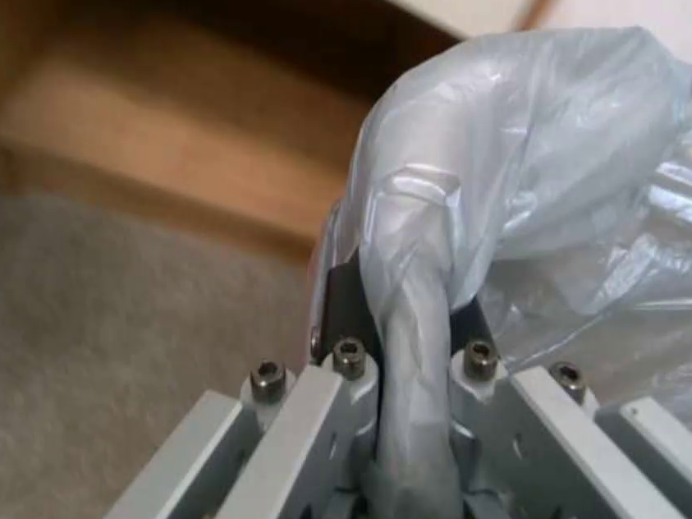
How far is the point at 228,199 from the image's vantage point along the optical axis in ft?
1.400

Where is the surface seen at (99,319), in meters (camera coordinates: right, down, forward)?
(-0.242, 0.044, 0.397)

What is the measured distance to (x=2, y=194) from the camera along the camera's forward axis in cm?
41.1

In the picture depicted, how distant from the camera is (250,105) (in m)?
0.494

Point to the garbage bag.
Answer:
(556, 166)

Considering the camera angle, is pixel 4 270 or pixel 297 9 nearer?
pixel 4 270

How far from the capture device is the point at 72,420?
35.4 cm

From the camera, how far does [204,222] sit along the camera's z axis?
1.458ft

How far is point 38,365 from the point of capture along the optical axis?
363 millimetres

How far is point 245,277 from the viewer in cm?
46.9

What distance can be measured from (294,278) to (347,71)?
25.8 centimetres

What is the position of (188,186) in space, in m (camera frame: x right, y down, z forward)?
(-0.162, -0.056, 0.415)

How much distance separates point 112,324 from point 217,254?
0.390 ft

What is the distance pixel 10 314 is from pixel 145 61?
0.791ft

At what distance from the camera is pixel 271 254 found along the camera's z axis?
0.480 meters

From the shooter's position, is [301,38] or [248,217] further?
[301,38]

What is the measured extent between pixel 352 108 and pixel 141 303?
326 mm
